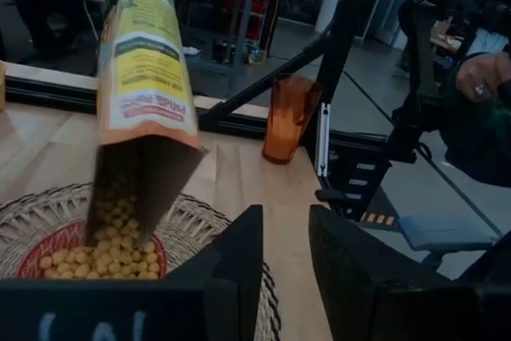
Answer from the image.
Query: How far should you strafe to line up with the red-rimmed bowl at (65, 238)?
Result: It's 7.7 inches left.
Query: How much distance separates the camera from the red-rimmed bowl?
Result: 11.7 inches.
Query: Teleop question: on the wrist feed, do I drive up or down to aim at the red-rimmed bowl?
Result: Down, in the image.
